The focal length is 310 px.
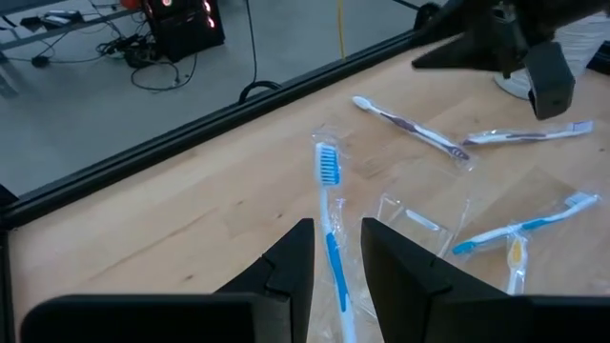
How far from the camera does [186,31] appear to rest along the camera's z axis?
218.8cm

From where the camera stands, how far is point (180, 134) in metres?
0.415

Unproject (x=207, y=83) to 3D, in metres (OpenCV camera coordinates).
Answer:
(-0.662, -0.603, 2.034)

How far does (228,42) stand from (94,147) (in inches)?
49.45

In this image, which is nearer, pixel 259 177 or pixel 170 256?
pixel 170 256

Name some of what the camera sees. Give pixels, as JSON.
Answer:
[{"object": "blue toothbrush", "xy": [330, 224]}]

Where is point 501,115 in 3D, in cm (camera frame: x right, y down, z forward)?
(28.2, -8.6, 44.5)

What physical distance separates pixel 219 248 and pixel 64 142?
191.0 cm

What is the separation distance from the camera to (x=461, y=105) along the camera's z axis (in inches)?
18.25

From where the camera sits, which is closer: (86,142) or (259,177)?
(259,177)

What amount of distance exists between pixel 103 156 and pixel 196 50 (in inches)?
43.44

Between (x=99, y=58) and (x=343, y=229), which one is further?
(x=99, y=58)

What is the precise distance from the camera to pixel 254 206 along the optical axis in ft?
1.170

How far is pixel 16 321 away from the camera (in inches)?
11.10

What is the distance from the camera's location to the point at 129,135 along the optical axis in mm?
1731

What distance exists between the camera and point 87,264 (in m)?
0.317

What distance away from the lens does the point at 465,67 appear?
26.6cm

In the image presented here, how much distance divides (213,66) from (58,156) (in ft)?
3.581
